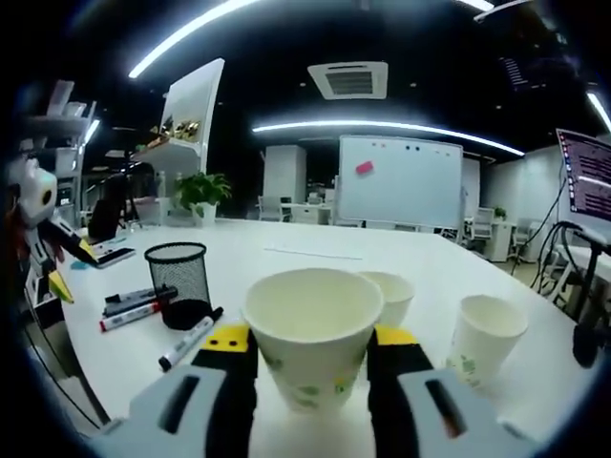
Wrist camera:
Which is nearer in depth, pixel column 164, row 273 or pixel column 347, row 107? pixel column 164, row 273
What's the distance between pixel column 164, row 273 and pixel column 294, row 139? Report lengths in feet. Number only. 20.2
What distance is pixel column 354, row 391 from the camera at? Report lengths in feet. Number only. 0.4
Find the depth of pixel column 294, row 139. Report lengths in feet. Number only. 18.5
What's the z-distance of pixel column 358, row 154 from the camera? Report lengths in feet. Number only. 4.2
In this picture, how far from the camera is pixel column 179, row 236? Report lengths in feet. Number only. 2.4
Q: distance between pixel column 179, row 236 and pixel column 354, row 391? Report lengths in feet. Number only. 2.9
